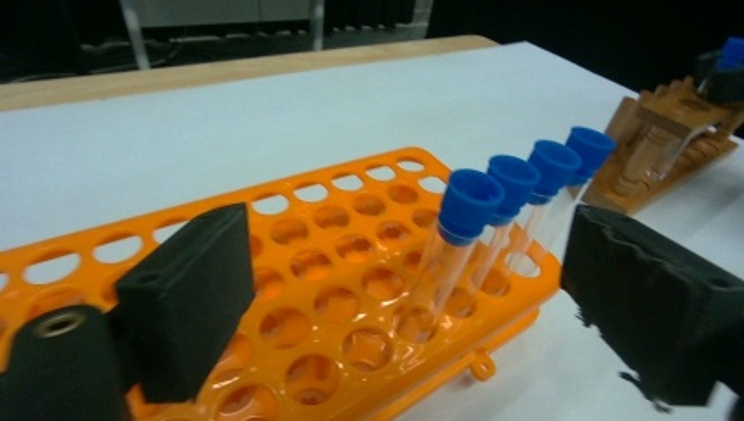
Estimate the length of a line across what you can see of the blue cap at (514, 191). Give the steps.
Real span ≈ 1.9 cm
Opposite edges: (514, 156), (514, 216)
Span in pixels = 216 - 156 = 60 px
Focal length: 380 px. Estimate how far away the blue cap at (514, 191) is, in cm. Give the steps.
Distance from the camera = focal length · real span / span in pixels = 380 · 1.9 / 60 = 12.0 cm
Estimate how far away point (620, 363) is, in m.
0.21
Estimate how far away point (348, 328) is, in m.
0.15
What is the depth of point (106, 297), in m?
0.15
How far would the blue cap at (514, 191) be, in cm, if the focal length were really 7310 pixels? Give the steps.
Distance from the camera = focal length · real span / span in pixels = 7310 · 1.9 / 60 = 231.5 cm
